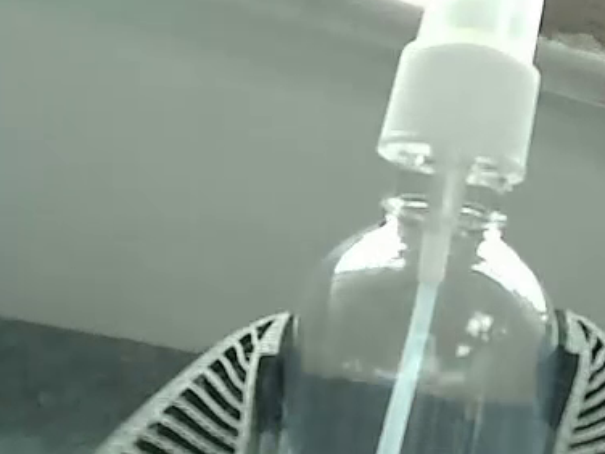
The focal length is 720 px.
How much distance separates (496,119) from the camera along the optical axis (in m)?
0.126

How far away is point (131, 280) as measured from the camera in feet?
1.687

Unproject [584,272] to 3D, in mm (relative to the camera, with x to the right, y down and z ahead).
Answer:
(202, 33, 501)

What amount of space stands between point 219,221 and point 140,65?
0.112 m

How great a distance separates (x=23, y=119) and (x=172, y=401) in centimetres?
39.9

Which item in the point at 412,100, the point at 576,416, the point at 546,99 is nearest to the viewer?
the point at 576,416

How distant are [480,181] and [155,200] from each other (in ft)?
1.258

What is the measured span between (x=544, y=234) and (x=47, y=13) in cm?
34.6

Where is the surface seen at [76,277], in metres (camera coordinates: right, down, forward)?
(-0.150, 0.033, 0.514)

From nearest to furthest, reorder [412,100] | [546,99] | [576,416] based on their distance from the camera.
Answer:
[576,416]
[412,100]
[546,99]

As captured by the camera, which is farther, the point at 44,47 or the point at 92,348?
the point at 92,348

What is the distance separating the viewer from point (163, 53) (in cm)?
45.2

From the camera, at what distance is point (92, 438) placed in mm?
443

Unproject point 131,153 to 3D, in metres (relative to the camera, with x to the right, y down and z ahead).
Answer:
(-0.108, -0.047, 0.479)

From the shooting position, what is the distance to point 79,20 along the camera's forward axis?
44.7 cm

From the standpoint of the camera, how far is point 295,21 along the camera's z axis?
43.8 centimetres

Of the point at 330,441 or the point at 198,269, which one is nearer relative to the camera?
the point at 330,441

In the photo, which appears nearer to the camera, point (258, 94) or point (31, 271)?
point (258, 94)

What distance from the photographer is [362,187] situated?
0.482 m

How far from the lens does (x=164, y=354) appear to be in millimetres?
523

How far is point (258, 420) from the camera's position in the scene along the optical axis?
12.2 cm

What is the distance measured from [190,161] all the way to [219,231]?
5.1 cm

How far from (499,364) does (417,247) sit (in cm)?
2.5
